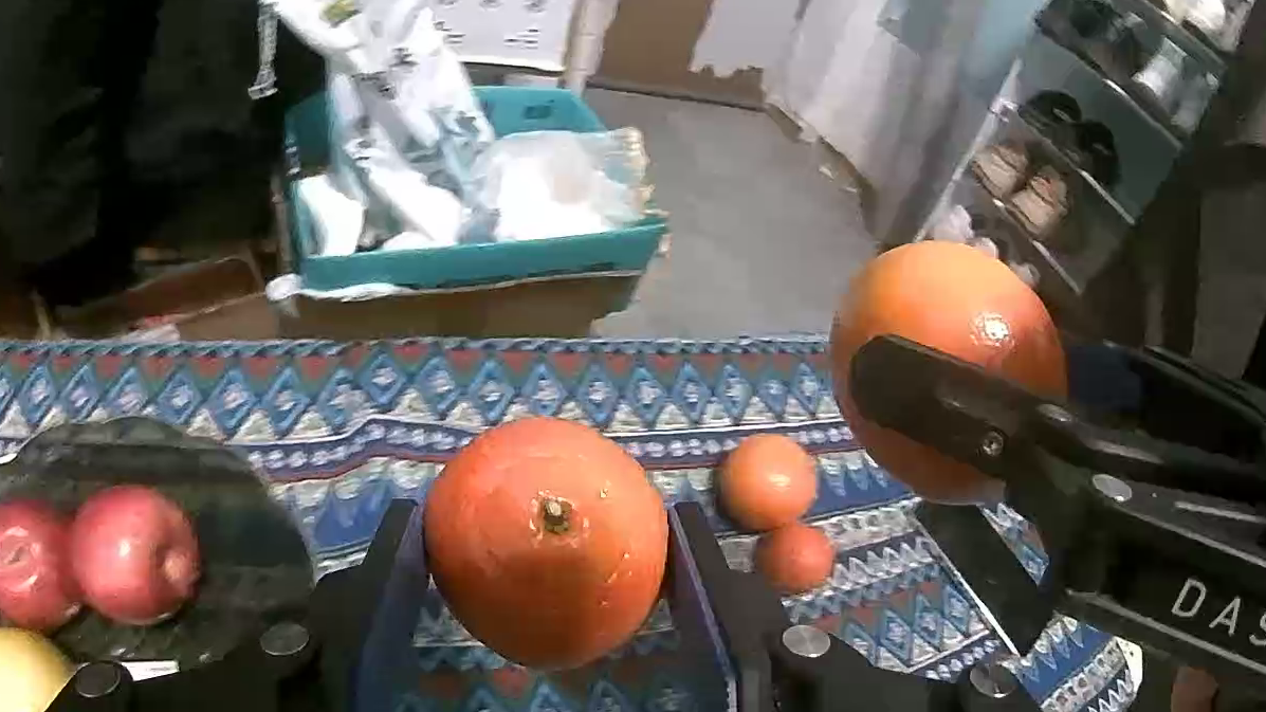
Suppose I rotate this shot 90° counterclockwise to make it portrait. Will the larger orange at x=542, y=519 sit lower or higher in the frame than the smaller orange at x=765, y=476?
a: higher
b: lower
b
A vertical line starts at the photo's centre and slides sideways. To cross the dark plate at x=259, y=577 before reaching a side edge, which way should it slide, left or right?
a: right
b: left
b
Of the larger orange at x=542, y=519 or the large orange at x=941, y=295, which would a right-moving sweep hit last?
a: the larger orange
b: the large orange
b
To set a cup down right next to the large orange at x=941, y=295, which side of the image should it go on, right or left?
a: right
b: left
a
